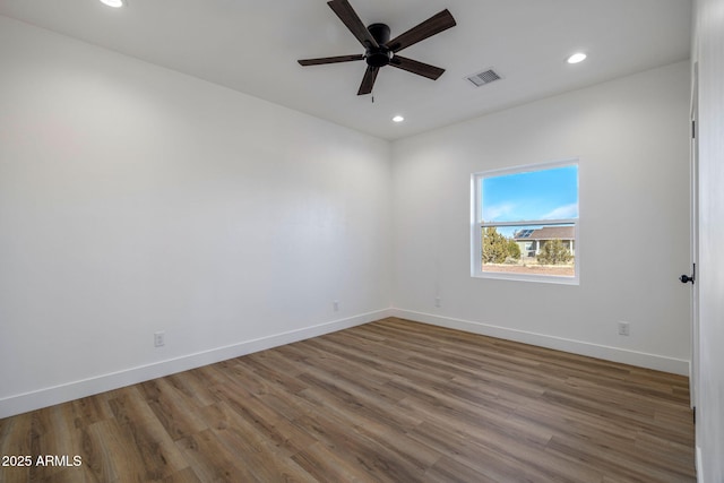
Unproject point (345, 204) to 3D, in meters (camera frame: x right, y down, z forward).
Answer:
(-0.23, -0.52, 4.67)

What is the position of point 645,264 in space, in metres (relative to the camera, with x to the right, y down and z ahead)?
(2.67, 0.21, 3.14)

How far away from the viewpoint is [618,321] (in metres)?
3.28

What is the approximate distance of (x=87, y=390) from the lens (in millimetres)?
2656

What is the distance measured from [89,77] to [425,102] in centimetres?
316

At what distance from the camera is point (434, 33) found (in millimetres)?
2162

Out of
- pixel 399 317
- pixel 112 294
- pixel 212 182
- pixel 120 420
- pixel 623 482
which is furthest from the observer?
pixel 399 317

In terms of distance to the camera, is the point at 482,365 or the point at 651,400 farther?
the point at 482,365

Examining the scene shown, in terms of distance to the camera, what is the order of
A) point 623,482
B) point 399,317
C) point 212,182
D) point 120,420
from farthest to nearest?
point 399,317
point 212,182
point 120,420
point 623,482

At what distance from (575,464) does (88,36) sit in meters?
4.40

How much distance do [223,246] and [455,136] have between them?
3259mm

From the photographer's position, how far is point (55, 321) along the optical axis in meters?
2.56

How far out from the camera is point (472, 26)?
2.48 metres

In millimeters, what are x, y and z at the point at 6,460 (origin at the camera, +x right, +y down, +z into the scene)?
(-2009, 1239, 1881)

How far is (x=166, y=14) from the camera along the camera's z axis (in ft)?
7.77

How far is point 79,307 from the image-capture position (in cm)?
265

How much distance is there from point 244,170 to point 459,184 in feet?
8.94

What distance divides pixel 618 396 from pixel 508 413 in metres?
0.97

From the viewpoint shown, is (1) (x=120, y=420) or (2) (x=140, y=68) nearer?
(1) (x=120, y=420)

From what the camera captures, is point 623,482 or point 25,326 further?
point 25,326

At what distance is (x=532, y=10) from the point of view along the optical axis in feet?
7.63

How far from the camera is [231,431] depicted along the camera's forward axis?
214 centimetres

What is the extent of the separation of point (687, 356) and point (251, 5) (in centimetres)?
452
